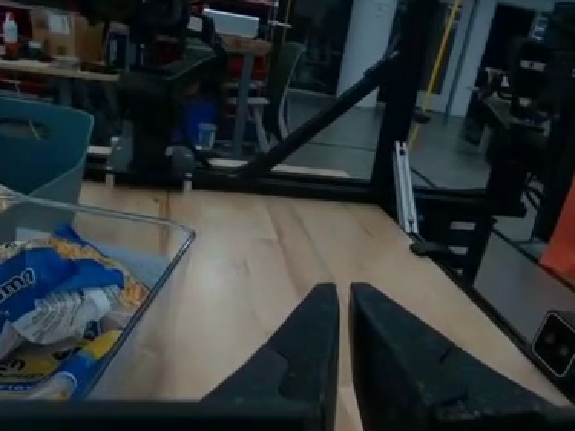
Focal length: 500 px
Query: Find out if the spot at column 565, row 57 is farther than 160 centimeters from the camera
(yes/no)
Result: no
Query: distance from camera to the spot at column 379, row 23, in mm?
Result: 4664 millimeters
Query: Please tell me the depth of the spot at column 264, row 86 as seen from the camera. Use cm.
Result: 325.9 centimeters
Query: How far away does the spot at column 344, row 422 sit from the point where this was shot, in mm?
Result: 339 millimeters
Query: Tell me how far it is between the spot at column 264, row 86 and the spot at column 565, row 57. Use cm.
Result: 272.3 centimeters
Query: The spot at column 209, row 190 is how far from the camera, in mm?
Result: 752 millimeters
